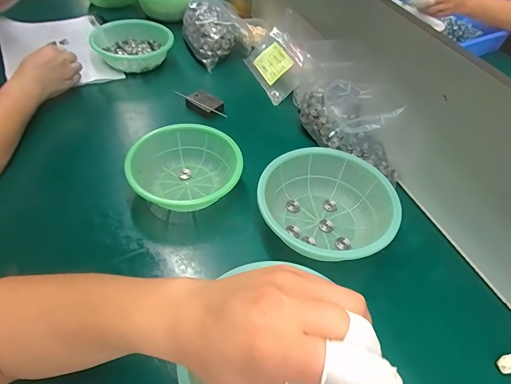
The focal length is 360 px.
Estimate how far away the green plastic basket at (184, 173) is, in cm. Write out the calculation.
Edges: (124, 167), (243, 167)
True size ≈ 17.8 cm
Apparent size = 243 − 124 = 119 px
Depth = focal length × true size ÷ apparent size = 360 × 17.8 ÷ 119 = 53.8 cm
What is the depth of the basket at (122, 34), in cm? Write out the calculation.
Edges: (88, 41), (173, 41)
True size ≈ 18.3 cm
Apparent size = 173 − 88 = 85 px
Depth = focal length × true size ÷ apparent size = 360 × 18.3 ÷ 85 = 77.5 cm
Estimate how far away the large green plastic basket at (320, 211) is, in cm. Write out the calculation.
Edges: (258, 205), (401, 205)
True size ≈ 20.5 cm
Apparent size = 401 − 258 = 143 px
Depth = focal length × true size ÷ apparent size = 360 × 20.5 ÷ 143 = 51.6 cm
